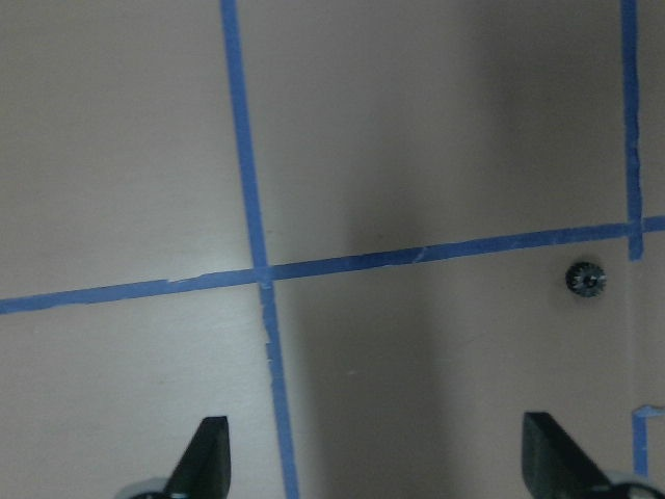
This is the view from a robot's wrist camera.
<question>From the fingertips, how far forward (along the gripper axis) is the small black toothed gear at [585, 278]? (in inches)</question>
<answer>6.2 inches</answer>
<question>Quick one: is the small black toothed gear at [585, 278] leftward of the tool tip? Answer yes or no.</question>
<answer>no</answer>
